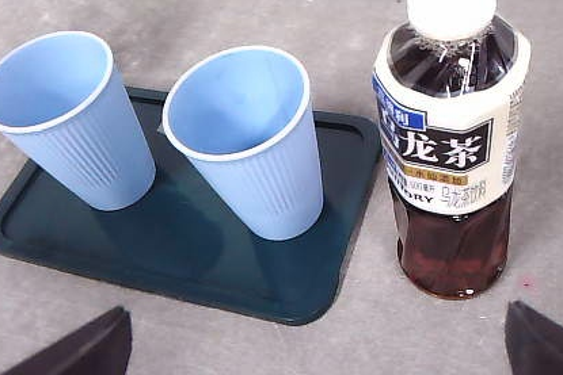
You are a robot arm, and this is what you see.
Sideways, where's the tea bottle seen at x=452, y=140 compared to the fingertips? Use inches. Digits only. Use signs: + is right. 2.0
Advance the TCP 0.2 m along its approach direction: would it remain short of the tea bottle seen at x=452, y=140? no
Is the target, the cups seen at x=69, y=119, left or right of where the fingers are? left
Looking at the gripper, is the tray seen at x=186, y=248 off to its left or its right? left
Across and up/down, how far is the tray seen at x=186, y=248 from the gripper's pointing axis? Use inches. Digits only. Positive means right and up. -3.5, -4.7
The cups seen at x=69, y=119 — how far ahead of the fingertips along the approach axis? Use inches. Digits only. 9.3
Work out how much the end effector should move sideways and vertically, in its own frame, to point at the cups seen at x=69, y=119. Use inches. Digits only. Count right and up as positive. -5.6, -0.9
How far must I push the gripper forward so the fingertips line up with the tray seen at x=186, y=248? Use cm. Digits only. 26.1
